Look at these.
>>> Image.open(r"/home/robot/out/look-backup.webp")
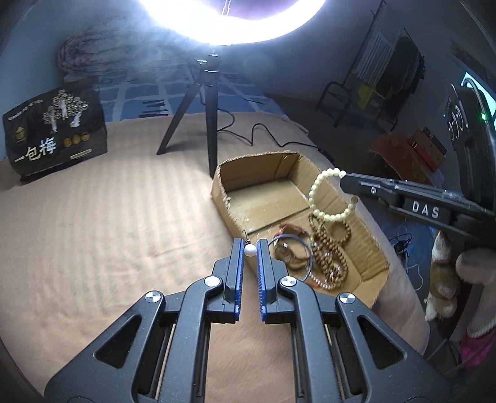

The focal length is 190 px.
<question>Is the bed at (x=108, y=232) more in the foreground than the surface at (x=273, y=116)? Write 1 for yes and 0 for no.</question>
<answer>1</answer>
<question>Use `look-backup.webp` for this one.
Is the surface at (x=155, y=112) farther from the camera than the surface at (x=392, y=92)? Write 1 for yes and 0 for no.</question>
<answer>0</answer>
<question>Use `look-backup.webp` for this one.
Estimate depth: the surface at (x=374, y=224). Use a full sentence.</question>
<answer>Measured from the camera, the surface at (x=374, y=224) is 36.9 cm away.</answer>
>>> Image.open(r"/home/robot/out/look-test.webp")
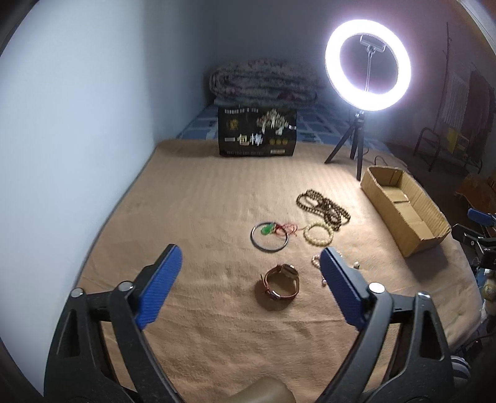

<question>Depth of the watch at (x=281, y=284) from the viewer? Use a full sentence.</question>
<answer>The camera's distance to the watch at (x=281, y=284) comes out to 27.3 cm.</answer>
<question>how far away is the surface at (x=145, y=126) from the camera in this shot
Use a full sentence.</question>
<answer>The camera's distance to the surface at (x=145, y=126) comes out to 51.4 cm.</answer>
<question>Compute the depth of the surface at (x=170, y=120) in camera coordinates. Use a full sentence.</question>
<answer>The camera is separated from the surface at (x=170, y=120) by 68.9 cm.</answer>
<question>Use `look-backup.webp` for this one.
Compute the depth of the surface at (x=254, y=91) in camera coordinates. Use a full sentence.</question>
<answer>The distance between the lens and the surface at (x=254, y=91) is 70.9 cm.</answer>
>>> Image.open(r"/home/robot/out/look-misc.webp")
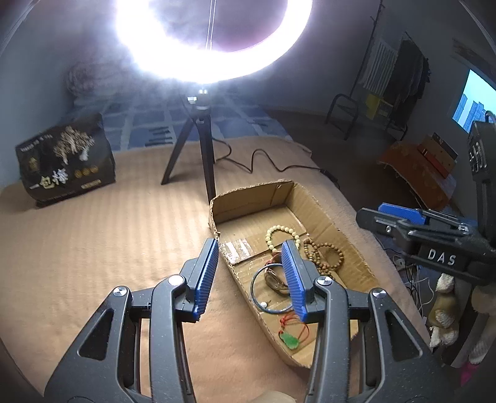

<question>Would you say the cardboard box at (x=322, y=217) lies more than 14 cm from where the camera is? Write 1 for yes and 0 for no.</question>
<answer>1</answer>
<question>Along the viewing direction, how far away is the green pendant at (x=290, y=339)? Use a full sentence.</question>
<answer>The z-distance from the camera to the green pendant at (x=290, y=339) is 19.2 cm.</answer>
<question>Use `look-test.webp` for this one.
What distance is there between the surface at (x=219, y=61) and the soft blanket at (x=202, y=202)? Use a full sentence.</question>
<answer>Measured point to point, the surface at (x=219, y=61) and the soft blanket at (x=202, y=202) are 138.0 cm apart.</answer>
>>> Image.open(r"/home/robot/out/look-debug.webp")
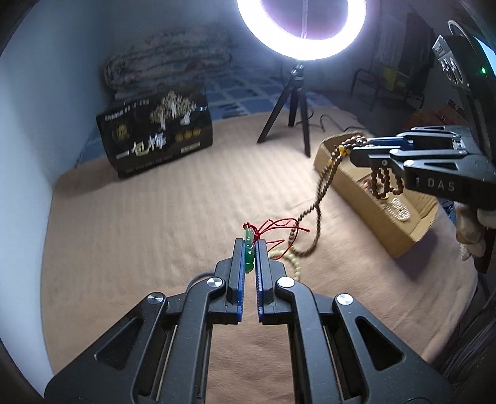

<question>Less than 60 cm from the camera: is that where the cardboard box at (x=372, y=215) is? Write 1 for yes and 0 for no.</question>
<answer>1</answer>
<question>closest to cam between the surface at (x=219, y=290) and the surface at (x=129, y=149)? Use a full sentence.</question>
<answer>Of the surface at (x=219, y=290) and the surface at (x=129, y=149), the shallower in depth is the surface at (x=219, y=290).</answer>
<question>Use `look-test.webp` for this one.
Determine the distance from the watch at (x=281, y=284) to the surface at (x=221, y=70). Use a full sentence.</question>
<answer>The distance from the watch at (x=281, y=284) to the surface at (x=221, y=70) is 117.5 cm.</answer>
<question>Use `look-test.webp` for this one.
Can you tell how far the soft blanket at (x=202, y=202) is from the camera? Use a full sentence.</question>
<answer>The soft blanket at (x=202, y=202) sits 41.6 cm from the camera.</answer>
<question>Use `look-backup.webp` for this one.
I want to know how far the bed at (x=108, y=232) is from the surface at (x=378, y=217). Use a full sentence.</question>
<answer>Between the bed at (x=108, y=232) and the surface at (x=378, y=217), the distance is 120.7 cm.</answer>
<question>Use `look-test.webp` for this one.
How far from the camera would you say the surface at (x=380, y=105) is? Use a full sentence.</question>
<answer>The surface at (x=380, y=105) appears at a camera distance of 39.8 cm.</answer>
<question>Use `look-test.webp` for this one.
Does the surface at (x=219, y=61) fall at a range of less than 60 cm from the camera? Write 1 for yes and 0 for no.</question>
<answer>0</answer>
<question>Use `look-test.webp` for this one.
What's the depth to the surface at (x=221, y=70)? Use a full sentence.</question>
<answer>Along the camera's viewing axis, the surface at (x=221, y=70) is 98.2 cm out.</answer>
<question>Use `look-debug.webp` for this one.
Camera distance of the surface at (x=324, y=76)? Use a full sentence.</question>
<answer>The surface at (x=324, y=76) sits 160.9 cm from the camera.</answer>
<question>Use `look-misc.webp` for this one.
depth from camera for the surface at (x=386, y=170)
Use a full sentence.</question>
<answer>Relative to the camera, the surface at (x=386, y=170) sits at a depth of 133.2 cm.</answer>
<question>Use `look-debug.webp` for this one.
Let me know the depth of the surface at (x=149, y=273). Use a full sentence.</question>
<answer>Along the camera's viewing axis, the surface at (x=149, y=273) is 23.5 cm out.</answer>
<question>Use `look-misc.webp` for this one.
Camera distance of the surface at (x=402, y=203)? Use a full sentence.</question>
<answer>The surface at (x=402, y=203) appears at a camera distance of 107.1 cm.</answer>
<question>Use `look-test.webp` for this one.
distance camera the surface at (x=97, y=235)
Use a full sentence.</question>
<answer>The distance from the camera to the surface at (x=97, y=235) is 32.6 cm.</answer>
